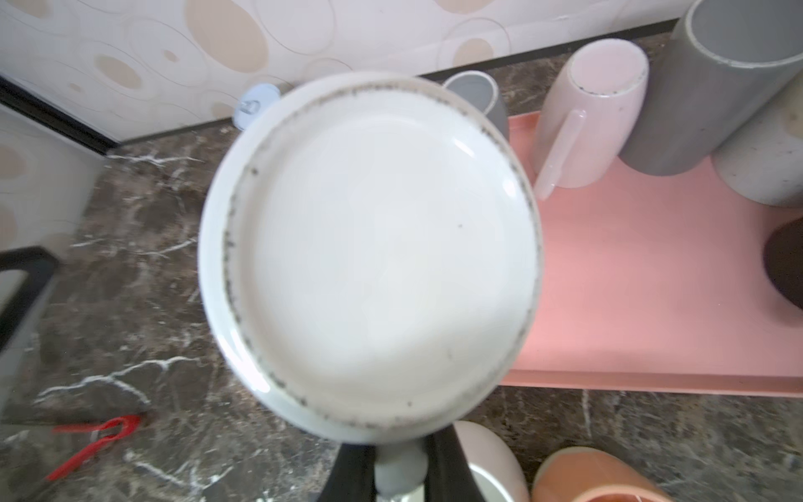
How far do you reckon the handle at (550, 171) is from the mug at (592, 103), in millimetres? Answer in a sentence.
It's about 56mm.

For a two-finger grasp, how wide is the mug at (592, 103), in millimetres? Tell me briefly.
roughly 74mm

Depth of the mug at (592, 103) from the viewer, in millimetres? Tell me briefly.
Somewhere near 213mm.

